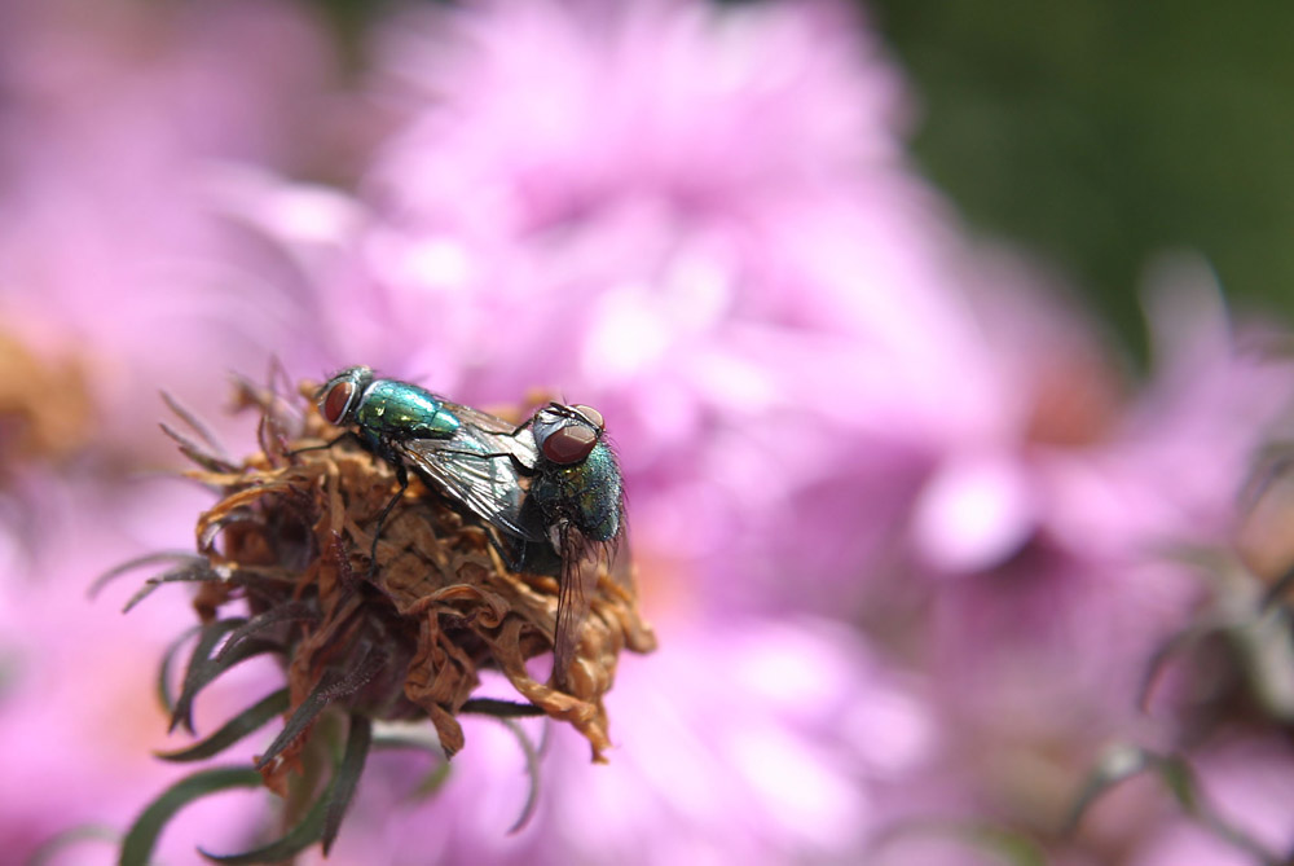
Tell me the distance between the narrow green leaf at <347, 777> and the green sepal at <233, 729>. Answer in inches. Roughly 0.2 inches.
Tell me the distance between the point at <391, 559> and the point at <510, 579>. Answer in inches. Roughly 0.2 inches.
Tell me the distance between the point at <491, 558> and the point at <457, 662>. Answer in inches. Roughly 0.2 inches.
What's the distance to the narrow green leaf at <347, 777> from the camera position? Answer in inches. Roughly 3.1 inches.
How far away does the green sepal at <233, 729> sit from the point where this was shot? Answer in inches. Roughly 3.1 inches.
